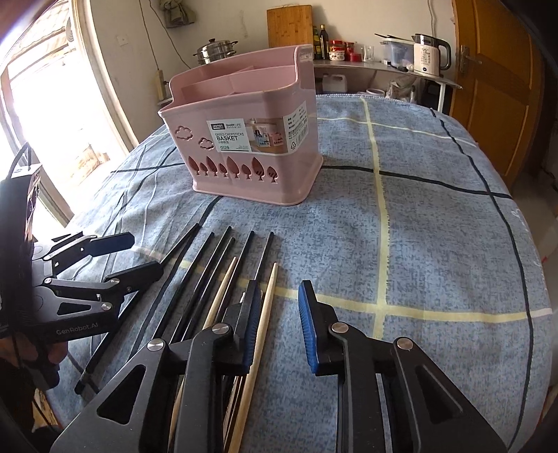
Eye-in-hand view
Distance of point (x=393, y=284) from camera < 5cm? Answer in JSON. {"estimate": false}
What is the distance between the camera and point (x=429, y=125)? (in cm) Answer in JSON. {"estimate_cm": 28.3}
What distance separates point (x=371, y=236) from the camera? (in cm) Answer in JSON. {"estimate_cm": 16.1}
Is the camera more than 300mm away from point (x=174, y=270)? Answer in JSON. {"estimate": false}
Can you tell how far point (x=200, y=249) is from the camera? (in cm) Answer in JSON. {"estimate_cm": 17.9}
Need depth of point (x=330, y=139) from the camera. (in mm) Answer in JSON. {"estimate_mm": 270}
